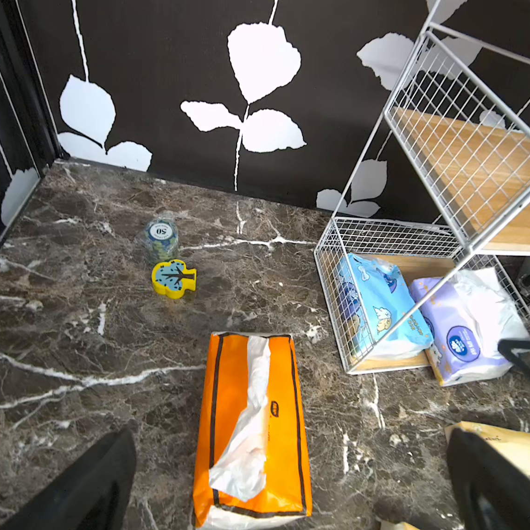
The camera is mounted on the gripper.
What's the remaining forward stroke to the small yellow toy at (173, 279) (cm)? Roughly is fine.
I'd say 30 centimeters.

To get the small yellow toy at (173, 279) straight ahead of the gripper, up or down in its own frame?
To aim directly at the small yellow toy at (173, 279), the end effector must shift, in its own frame, down.

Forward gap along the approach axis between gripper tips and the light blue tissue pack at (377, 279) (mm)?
318 millimeters.

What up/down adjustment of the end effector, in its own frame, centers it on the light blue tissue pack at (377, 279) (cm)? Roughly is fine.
The TCP, moving up or down in the tool frame to center on the light blue tissue pack at (377, 279), needs to go 12 centimeters down.

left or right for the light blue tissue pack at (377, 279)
For the light blue tissue pack at (377, 279), it's right.

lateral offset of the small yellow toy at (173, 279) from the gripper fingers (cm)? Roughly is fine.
About 16 centimeters left, I think.

